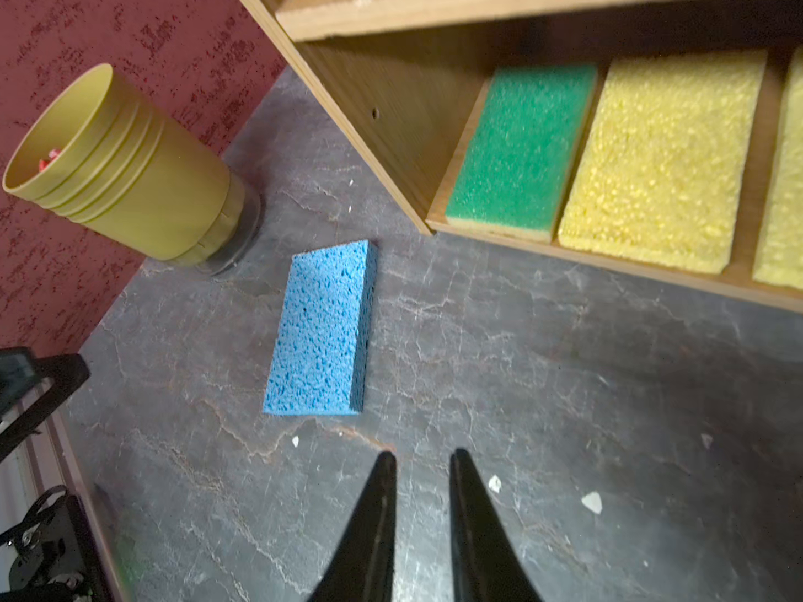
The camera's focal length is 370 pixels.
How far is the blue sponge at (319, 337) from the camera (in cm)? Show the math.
Real size ≈ 12.0 cm
Edges: (312, 414), (328, 248)
Size in the image = √((328 - 312)² + (414 - 248)²) = 167 px
Depth = focal length × real size / size in the image = 370 × 12.0 / 167 = 26.6 cm
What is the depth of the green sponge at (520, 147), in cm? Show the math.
Real size ≈ 11.5 cm
Edges: (496, 232), (545, 67)
Size in the image = √((545 - 496)² + (232 - 67)²) = 172 px
Depth = focal length × real size / size in the image = 370 × 11.5 / 172 = 24.7 cm
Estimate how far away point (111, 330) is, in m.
0.42
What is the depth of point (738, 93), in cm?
19.5
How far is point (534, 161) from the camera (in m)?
0.23
